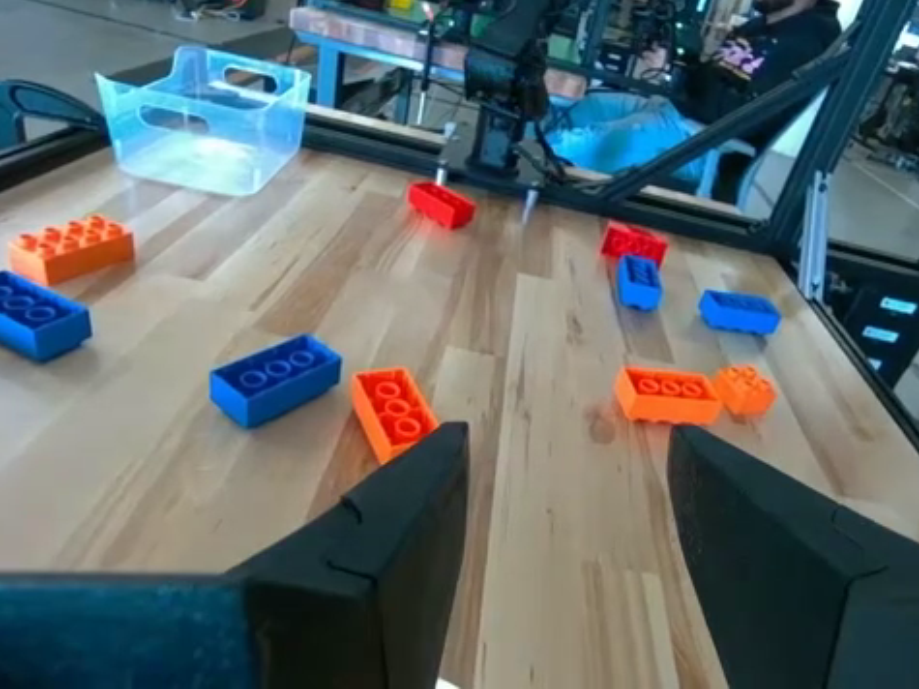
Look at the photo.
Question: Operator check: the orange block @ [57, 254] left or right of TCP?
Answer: left

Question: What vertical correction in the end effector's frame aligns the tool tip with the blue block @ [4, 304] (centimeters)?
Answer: down 3.9 centimeters

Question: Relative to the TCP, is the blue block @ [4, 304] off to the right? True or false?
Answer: false

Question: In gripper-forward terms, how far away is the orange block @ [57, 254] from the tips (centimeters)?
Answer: 29.5 centimeters

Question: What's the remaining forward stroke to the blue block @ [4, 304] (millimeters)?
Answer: 231 millimeters

